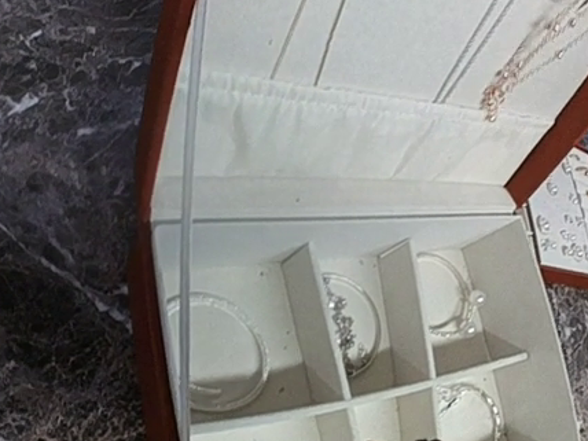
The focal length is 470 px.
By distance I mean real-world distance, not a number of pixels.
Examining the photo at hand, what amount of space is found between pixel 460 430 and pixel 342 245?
0.142m

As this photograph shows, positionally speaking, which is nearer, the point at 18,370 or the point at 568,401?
the point at 18,370

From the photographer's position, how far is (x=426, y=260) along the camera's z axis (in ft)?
0.999

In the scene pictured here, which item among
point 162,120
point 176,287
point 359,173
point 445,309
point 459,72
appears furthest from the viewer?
point 445,309

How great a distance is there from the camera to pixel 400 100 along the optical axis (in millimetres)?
195

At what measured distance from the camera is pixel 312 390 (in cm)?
23.1

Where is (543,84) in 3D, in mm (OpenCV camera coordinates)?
(131, -70, 216)

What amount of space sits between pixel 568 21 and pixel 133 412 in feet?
0.898

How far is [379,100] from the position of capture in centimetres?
19.1

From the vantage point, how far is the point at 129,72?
0.889 feet

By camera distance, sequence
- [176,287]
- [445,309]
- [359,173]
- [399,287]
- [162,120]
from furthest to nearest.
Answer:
[445,309] → [399,287] → [359,173] → [176,287] → [162,120]

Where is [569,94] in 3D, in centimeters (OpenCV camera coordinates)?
(15.7, -7.1, 23.0)

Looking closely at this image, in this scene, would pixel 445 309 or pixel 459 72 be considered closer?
pixel 459 72

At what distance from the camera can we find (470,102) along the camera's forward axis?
0.697ft

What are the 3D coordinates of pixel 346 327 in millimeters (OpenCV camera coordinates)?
(30, 60, 258)

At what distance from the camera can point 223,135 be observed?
17.8 cm

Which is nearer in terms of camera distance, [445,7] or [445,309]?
[445,7]

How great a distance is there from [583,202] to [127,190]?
1.311ft

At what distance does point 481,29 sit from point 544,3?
0.035 m

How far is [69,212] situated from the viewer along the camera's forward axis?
0.730ft

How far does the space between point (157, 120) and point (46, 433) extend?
0.148 m

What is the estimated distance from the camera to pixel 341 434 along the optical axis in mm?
208

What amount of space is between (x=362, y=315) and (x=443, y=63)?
0.147m
